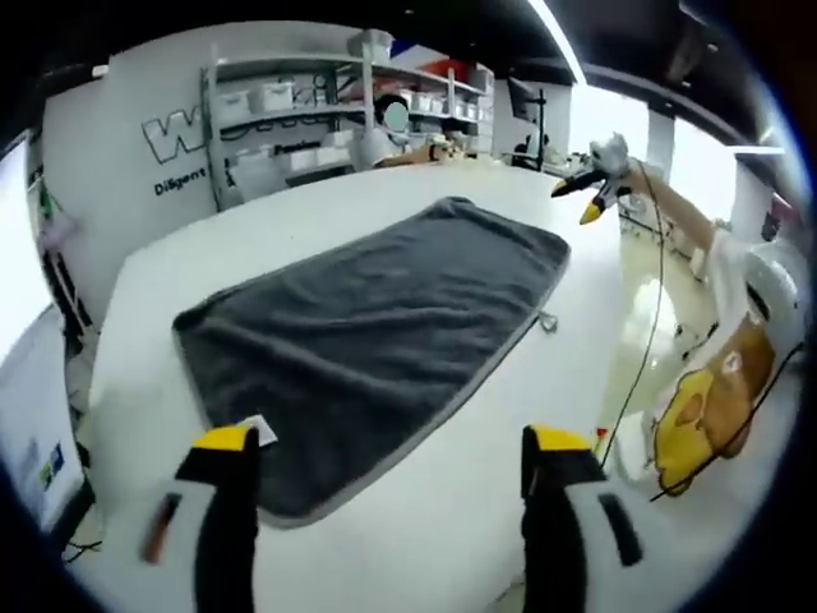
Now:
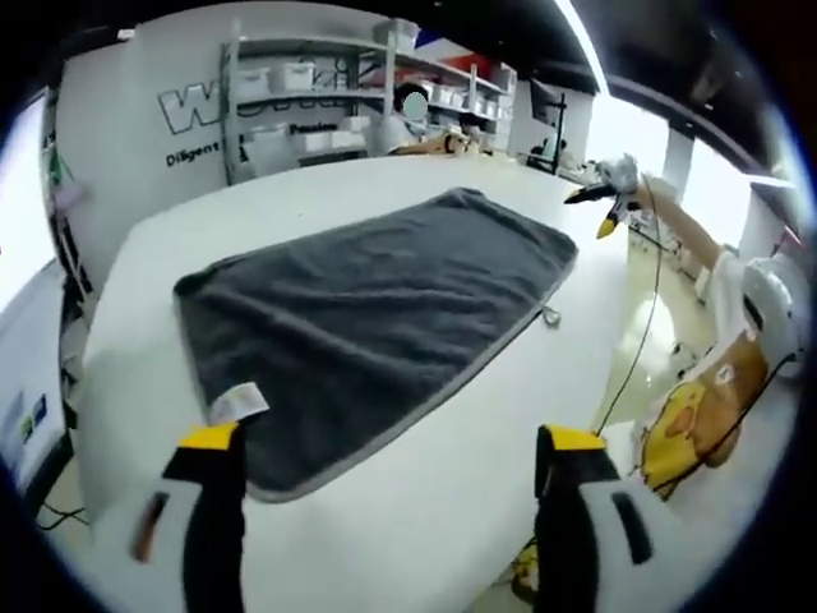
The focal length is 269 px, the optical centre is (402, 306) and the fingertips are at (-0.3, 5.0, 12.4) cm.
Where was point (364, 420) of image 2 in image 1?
[370, 446]
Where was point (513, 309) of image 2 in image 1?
[510, 319]
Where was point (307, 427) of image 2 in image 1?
[314, 455]
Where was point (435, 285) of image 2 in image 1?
[431, 302]
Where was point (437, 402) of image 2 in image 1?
[440, 421]
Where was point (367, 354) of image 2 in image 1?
[368, 380]
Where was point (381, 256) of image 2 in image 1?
[375, 277]
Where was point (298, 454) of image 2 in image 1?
[308, 480]
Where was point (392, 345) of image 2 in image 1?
[392, 368]
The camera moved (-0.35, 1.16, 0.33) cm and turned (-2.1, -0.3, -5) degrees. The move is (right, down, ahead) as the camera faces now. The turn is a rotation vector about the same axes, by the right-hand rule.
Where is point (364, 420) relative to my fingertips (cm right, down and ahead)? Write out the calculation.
In image 1: (370, 446)
Lens distortion: too large to triangulate
Estimated depth ≈ 18.1 cm
Right of the camera ≈ -2.7 cm
Down from the camera ≈ 8.3 cm
From the fingertips = (right, down, depth) - fingertips = (-2.7, 8.3, 18.1) - (-0.3, 5.0, 12.4) = (-2.4, 3.3, 5.7) cm
Would closing now pinch that exact spot? no
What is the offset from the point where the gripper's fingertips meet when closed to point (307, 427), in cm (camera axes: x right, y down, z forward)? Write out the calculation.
In image 1: (314, 455)
Lens distortion: too large to triangulate
Estimated depth ≈ 17.1 cm
Right of the camera ≈ -6.8 cm
Down from the camera ≈ 8.7 cm
From the fingertips = (right, down, depth) - fingertips = (-6.8, 8.7, 17.1) - (-0.3, 5.0, 12.4) = (-6.5, 3.7, 4.7) cm
Would closing now pinch that exact spot? no
